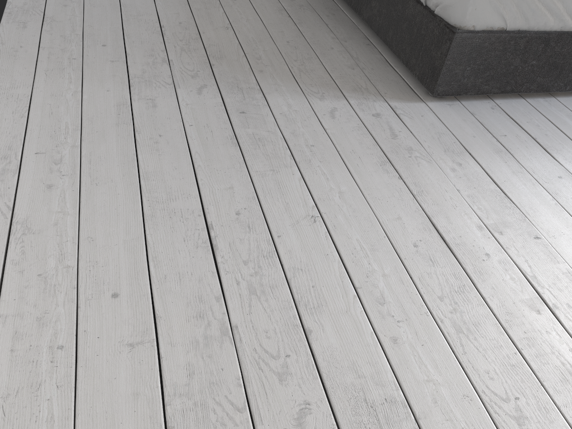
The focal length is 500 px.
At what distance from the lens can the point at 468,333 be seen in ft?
4.15

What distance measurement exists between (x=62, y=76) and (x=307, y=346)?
1470mm

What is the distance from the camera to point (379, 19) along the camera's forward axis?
248cm

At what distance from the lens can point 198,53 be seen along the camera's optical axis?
2.22m

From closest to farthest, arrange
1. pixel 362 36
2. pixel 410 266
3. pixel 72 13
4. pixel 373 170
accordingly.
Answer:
1. pixel 410 266
2. pixel 373 170
3. pixel 72 13
4. pixel 362 36

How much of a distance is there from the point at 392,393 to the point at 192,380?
1.47 feet

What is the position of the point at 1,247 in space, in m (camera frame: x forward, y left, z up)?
(1.29, 0.74, -0.09)

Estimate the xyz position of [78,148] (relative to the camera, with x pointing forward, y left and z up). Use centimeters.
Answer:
(162, 68, 21)

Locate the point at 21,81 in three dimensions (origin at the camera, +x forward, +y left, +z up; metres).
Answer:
(1.88, 1.00, 0.50)

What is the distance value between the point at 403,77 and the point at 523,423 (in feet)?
5.32

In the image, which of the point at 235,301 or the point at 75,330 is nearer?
the point at 75,330

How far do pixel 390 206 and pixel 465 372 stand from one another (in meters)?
0.58

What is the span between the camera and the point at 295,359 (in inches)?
45.3

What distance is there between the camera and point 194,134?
5.78 ft

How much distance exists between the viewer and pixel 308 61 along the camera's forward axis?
230 cm

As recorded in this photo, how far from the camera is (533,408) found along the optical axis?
113 cm

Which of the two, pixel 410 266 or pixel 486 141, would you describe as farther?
pixel 486 141

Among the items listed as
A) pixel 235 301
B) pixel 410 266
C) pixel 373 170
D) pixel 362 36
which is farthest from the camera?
pixel 362 36

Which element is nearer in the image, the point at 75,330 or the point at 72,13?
the point at 75,330

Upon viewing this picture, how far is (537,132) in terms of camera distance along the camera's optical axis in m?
2.07

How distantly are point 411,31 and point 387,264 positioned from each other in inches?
50.5

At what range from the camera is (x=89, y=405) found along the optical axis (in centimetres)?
101

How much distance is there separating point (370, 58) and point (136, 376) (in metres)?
1.88
